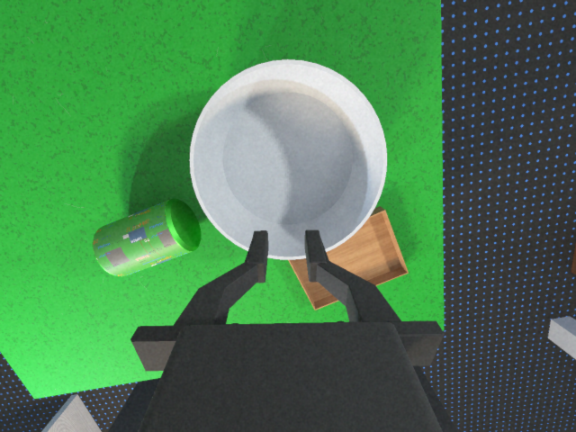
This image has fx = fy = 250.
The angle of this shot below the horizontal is 72 deg.
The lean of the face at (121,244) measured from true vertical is 72 deg.
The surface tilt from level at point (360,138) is 79 deg.
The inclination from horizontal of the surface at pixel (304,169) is 0 deg.
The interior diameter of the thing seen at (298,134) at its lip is 19.8 cm.
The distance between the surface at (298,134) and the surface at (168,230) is 20.1 cm.
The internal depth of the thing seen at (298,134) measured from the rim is 8.2 cm.
